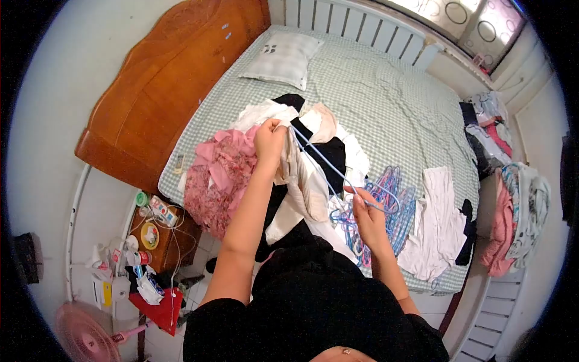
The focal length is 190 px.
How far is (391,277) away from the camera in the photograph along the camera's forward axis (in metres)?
0.31

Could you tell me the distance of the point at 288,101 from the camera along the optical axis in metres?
1.07

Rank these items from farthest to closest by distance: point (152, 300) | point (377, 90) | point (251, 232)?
point (377, 90) → point (152, 300) → point (251, 232)

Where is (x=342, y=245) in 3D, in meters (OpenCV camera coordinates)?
(0.240, 0.310, 0.799)

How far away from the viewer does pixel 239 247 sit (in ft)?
1.16

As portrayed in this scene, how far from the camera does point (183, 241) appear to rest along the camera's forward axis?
3.143ft

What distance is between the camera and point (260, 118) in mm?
882

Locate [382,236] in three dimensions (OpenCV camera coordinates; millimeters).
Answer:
(170, 106, 302)

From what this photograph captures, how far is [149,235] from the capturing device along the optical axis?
81.4 centimetres

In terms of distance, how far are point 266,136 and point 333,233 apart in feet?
2.03

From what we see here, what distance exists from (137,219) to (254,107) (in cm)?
98.4

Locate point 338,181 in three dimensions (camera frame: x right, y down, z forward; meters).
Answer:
(0.233, 0.013, 0.875)

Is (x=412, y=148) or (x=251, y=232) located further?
(x=412, y=148)

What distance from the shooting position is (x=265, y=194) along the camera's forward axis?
38.7cm

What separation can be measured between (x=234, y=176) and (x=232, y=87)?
679mm

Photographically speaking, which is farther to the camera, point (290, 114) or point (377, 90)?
point (377, 90)

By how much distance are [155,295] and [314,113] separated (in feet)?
4.64

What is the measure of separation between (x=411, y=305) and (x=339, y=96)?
45.25 inches

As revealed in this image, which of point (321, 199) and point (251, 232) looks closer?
point (251, 232)

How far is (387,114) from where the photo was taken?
105.1cm

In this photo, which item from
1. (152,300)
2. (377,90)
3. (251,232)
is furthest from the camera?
(377,90)

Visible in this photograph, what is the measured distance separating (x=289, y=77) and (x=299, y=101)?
200 mm

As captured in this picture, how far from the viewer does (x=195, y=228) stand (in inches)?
46.23
